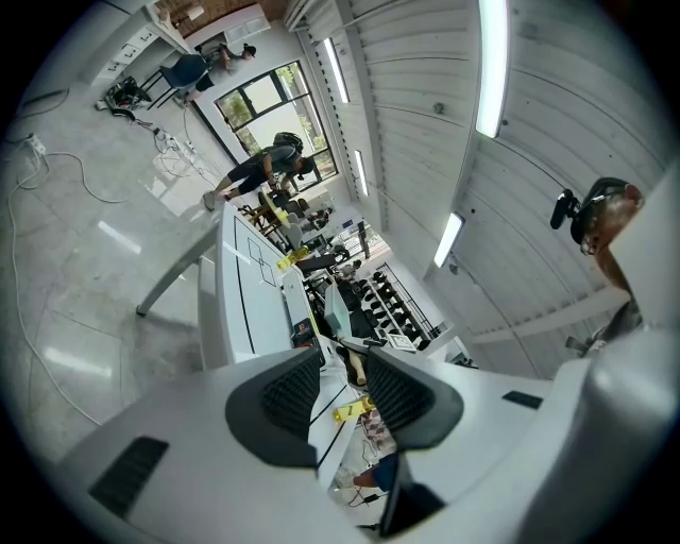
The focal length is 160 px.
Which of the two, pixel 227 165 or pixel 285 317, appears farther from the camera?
pixel 227 165

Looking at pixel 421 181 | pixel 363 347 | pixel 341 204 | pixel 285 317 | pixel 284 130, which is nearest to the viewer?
pixel 363 347

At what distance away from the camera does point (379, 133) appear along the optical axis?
246.4 centimetres

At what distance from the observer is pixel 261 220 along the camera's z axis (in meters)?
2.817

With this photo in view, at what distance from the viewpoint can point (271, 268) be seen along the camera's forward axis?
1.890ft

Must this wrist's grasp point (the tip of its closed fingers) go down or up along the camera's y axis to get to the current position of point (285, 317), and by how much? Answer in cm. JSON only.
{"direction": "down", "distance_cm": 8.9}

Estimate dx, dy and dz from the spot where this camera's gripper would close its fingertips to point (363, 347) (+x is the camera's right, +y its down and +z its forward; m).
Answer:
(0.046, 0.138, 0.267)

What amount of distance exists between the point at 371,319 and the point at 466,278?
1957 mm

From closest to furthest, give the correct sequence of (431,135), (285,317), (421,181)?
(285,317) → (431,135) → (421,181)

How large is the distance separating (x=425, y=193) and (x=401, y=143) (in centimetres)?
96.0

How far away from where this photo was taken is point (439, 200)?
2.250 m

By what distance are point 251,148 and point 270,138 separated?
0.573 meters

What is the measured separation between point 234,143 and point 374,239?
4715mm

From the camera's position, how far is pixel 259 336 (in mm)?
315

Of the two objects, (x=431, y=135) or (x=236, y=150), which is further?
(x=236, y=150)

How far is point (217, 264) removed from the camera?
1.077ft

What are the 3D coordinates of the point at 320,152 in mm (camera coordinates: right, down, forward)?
(-674, -3662, 4260)

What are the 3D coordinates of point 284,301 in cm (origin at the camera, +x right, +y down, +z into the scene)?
(-19.9, 10.2, 52.9)

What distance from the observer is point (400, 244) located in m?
4.620

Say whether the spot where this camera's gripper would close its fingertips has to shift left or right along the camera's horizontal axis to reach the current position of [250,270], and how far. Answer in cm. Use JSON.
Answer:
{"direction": "left", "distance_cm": 27.3}

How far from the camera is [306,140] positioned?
3830 millimetres

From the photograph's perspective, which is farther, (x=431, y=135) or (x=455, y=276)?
(x=455, y=276)

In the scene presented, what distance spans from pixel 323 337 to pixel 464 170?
2.127 metres

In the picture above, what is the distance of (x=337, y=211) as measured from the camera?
5119 mm

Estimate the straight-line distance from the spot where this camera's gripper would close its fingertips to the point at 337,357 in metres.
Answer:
0.392

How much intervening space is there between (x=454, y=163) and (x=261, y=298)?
2.502m

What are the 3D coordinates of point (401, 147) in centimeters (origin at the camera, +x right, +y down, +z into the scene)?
(100.8, -213.8, 226.6)
